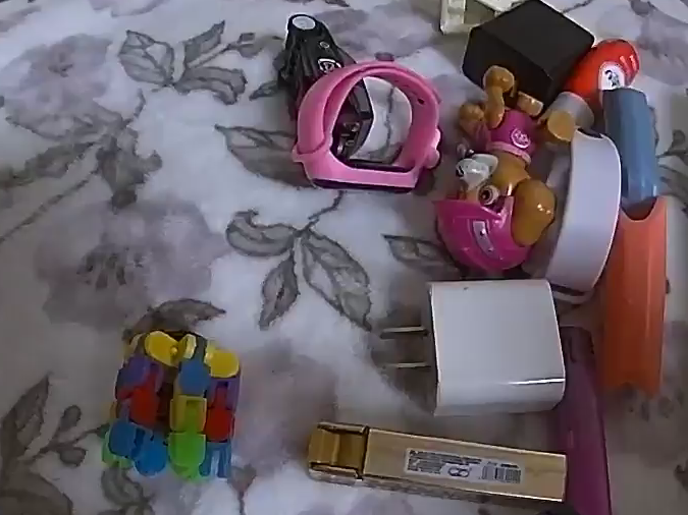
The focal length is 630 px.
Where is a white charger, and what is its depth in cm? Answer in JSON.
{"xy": [493, 332], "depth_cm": 18.3}
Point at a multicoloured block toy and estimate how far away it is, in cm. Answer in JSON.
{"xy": [171, 414], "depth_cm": 17.9}
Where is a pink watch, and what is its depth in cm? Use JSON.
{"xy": [324, 102], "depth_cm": 20.2}
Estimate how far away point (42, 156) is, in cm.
26.3
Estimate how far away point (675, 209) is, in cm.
22.2
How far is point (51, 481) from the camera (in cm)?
20.3
